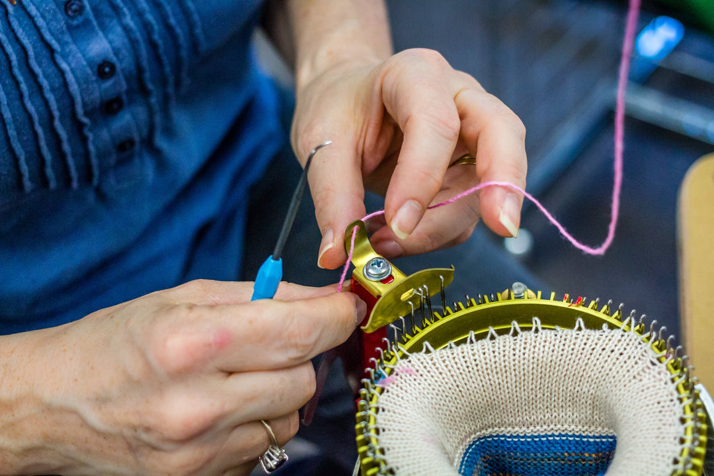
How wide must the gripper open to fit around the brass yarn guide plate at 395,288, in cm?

3.3cm.

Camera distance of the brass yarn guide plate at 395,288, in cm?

30.8cm.

